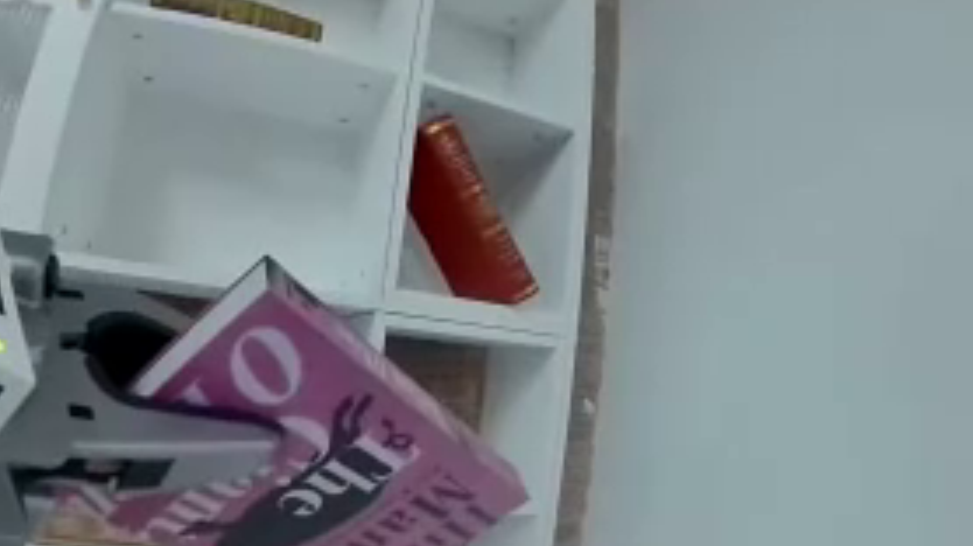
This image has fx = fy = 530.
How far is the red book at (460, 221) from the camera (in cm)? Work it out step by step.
Real size ≈ 25.7 cm
Opposite edges: (417, 134), (501, 303)
Apparent size = √((501 - 417)² + (303 - 134)²) = 189 px
Depth = focal length · real size / apparent size = 530 · 25.7 / 189 = 72.1 cm
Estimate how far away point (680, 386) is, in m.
0.945
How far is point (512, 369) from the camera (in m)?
0.867
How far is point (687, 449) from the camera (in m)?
0.906
